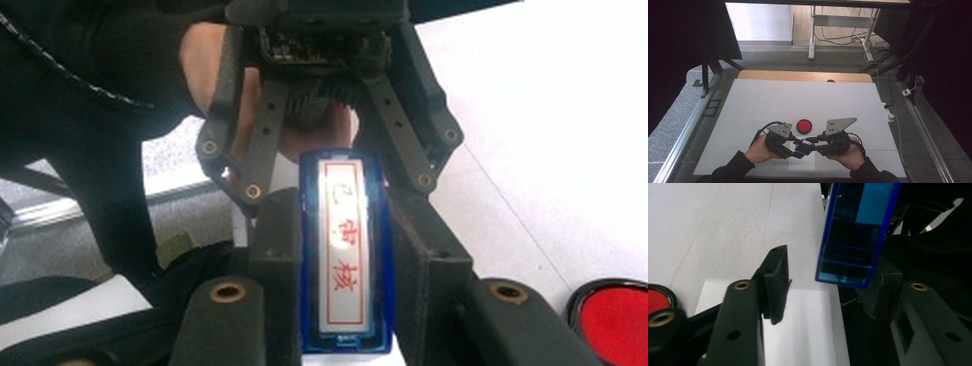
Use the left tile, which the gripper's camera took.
From this vantage point, how far off is the blue translucent stamp at (343, 251)?
=> 8.4 cm
Report the point-to-point distance between the blue translucent stamp at (343, 251) and point (370, 67).
=> 10.1 cm
Compute the norm of the vector from point (196, 187) to point (536, 263).
=> 123.8 cm
How far into the scene is point (465, 243), counting from the camera?
=> 29.7 cm
What's the depth to point (172, 176)?
=> 145.1 cm
Depth to point (226, 355), please.
=> 5.5 cm
How far back from the lens is point (370, 67)?
=> 16.6 cm
